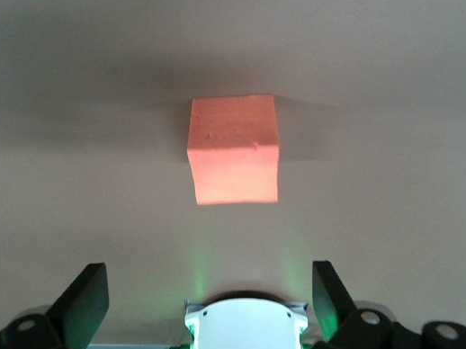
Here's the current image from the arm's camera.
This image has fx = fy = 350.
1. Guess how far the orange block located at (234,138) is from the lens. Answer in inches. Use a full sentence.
The orange block located at (234,138) is at a depth of 9.3 inches.
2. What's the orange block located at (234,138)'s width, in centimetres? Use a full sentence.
The estimated width of the orange block located at (234,138) is 6.0 centimetres.
